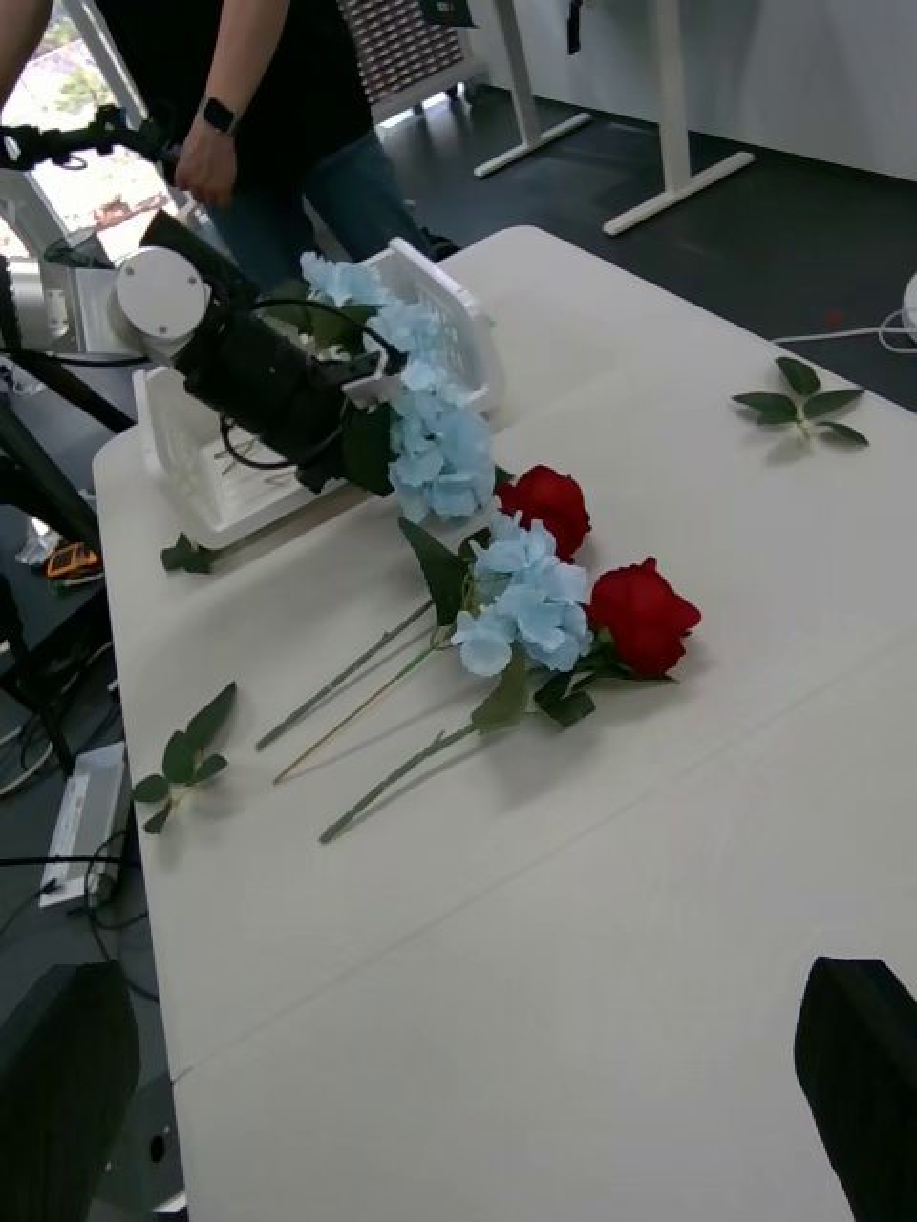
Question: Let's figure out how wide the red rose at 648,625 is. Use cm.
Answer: About 8 centimeters.

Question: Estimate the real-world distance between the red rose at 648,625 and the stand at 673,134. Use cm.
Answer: ~256 centimeters

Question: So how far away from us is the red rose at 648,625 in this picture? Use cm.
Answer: Approximately 51 centimeters.

